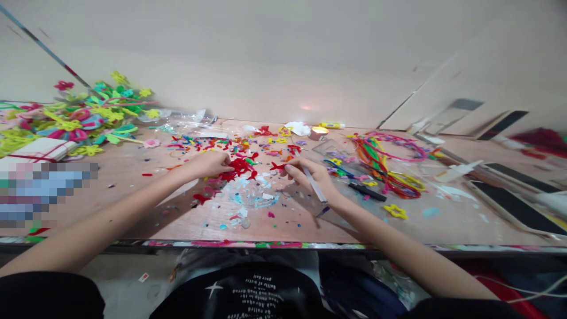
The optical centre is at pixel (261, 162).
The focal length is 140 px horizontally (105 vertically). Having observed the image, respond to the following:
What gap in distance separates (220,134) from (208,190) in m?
0.281

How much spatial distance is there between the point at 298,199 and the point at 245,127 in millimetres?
347

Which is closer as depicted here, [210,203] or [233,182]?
[210,203]

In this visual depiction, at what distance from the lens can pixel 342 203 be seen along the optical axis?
8.60 inches

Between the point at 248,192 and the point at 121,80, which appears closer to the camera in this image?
the point at 248,192

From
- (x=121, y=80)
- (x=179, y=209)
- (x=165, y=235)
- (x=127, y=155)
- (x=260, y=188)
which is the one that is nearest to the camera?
(x=165, y=235)

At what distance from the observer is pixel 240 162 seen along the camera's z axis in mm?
380

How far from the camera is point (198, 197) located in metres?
0.293

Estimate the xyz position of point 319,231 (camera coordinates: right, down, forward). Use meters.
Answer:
(0.107, 0.169, 0.259)

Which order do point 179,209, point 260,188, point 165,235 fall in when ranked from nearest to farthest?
1. point 165,235
2. point 179,209
3. point 260,188

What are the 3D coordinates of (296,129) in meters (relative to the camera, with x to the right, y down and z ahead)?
(0.140, -0.165, 0.557)

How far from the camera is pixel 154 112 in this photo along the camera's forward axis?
0.514 m

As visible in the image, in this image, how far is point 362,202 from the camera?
0.319 meters

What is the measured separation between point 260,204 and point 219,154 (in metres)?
0.166

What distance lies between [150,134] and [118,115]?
3.92 inches

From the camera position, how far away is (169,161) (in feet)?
1.249

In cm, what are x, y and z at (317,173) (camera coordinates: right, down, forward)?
(9.4, 2.6, 23.5)

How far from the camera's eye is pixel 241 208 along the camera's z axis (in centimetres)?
28.3

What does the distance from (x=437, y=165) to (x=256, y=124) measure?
0.660 meters

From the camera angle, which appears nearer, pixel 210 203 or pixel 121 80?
pixel 210 203

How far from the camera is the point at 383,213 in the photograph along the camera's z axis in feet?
0.984

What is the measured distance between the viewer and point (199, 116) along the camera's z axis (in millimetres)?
538

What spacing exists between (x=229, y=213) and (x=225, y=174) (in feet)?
0.373
